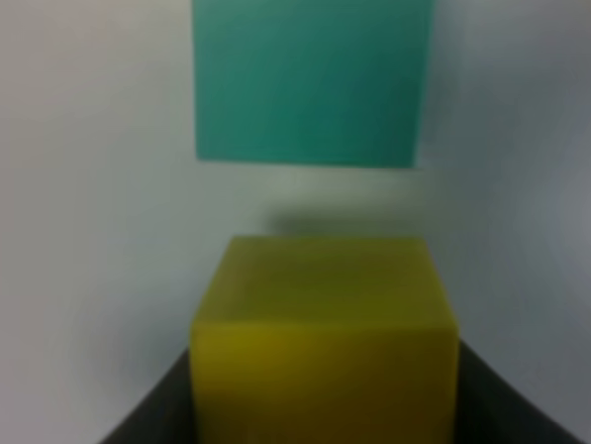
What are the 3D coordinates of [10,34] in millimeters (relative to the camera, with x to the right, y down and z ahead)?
(-60, -40, 129)

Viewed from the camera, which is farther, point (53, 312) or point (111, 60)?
point (53, 312)

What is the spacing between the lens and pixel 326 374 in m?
0.095

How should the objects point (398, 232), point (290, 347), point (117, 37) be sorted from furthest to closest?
point (398, 232)
point (117, 37)
point (290, 347)

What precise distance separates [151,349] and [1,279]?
0.041 m

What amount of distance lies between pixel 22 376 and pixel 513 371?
12.3 cm

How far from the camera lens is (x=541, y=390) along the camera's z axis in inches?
3.94

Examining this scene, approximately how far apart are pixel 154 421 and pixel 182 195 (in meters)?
0.061

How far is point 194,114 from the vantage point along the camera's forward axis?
0.136 metres

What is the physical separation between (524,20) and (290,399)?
94 mm

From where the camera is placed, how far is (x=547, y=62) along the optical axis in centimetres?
13.4

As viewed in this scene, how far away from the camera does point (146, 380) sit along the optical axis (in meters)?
0.164

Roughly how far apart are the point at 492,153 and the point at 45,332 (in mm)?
120

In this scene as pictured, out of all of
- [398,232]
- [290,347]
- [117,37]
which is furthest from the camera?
[398,232]

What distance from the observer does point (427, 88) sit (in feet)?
0.444

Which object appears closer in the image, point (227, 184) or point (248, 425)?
point (248, 425)

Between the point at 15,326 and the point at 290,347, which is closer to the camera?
the point at 290,347

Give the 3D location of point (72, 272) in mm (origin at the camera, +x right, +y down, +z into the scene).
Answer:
(-55, 12, 150)

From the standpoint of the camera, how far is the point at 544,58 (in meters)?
0.134

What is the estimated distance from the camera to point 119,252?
0.487 feet

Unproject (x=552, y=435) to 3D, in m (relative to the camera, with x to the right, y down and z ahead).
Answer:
(0.039, 0.033, 0.094)

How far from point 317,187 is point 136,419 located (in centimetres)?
6.8

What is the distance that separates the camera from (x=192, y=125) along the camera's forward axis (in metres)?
0.137
